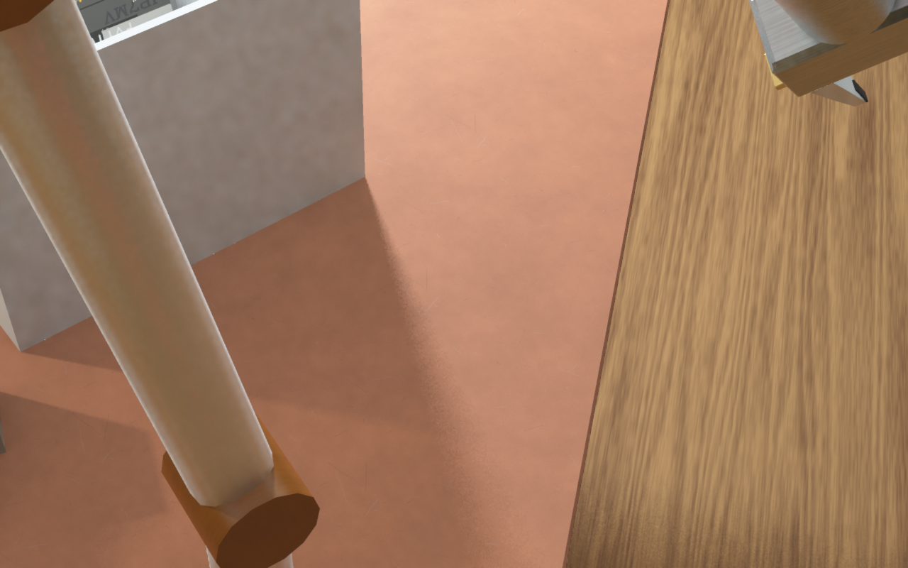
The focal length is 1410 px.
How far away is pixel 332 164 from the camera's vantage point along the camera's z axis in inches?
42.90

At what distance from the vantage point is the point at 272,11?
0.951 m

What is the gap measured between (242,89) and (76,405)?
0.246 m

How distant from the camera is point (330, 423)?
0.960 m

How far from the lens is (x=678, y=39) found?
2.422 m

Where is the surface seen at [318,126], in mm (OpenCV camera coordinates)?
(-101, -118, 1052)

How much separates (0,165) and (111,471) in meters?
0.211

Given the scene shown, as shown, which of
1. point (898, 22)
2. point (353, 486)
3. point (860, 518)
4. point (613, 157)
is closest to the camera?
point (898, 22)

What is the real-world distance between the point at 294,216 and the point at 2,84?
2.115ft

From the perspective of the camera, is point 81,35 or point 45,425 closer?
point 81,35

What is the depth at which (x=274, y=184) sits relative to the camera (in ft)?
3.481

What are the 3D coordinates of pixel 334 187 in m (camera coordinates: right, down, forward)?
(-0.094, -0.076, 1.108)

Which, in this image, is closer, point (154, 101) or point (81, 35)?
point (81, 35)

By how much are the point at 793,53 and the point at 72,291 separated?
53.8 centimetres

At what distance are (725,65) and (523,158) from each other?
1.324 m

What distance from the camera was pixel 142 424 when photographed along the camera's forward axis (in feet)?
3.136

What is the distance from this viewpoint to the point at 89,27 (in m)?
1.047

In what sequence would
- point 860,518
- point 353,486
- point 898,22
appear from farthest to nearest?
1. point 860,518
2. point 353,486
3. point 898,22

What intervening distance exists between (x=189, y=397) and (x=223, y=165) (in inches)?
17.21

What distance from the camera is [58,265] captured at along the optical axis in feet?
3.174

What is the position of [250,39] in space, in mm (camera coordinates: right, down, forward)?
(-138, -165, 954)

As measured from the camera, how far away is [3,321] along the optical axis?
992 mm
